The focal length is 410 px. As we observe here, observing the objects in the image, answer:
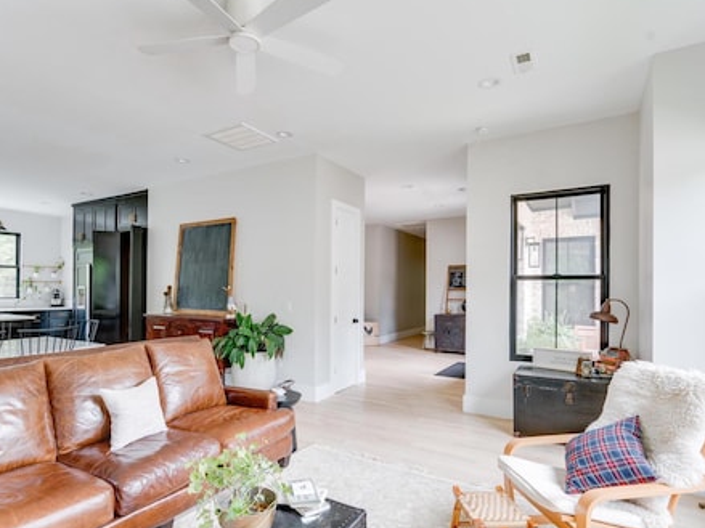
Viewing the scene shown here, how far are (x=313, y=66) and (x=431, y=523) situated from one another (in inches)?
107

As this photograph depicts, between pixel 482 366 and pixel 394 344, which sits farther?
pixel 394 344

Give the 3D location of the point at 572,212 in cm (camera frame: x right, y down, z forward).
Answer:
(210, -47, 424)

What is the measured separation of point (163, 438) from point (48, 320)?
7882 millimetres

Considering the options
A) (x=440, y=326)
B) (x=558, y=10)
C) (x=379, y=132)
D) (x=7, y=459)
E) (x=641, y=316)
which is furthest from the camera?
(x=440, y=326)

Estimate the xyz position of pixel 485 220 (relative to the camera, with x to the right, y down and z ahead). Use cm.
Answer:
(136, -43, 449)

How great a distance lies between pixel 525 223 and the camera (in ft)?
14.5

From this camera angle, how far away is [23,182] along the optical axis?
237 inches

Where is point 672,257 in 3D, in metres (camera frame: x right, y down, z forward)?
(2.08, -0.03, 2.90)

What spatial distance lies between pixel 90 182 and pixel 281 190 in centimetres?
330

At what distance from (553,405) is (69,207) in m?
9.01

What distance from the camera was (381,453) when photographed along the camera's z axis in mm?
3247

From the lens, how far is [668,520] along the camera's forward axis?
1.83m

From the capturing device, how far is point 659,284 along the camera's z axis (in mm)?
2913

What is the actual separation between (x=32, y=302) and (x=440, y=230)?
9.03m

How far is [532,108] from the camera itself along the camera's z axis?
383 cm

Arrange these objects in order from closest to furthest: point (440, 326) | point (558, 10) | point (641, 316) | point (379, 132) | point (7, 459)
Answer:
point (7, 459) < point (558, 10) < point (641, 316) < point (379, 132) < point (440, 326)

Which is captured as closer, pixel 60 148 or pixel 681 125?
pixel 681 125

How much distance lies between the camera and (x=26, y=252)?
836cm

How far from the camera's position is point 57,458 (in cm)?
202

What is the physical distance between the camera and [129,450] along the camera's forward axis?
209cm

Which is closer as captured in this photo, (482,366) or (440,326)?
(482,366)

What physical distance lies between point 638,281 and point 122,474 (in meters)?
4.18
